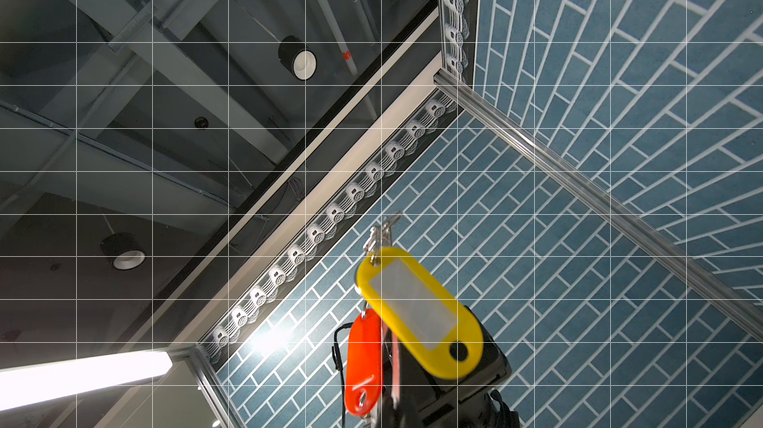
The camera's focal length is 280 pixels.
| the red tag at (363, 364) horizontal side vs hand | left |
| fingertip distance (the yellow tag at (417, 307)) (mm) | 65 |
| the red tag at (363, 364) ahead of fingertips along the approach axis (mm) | 59 |
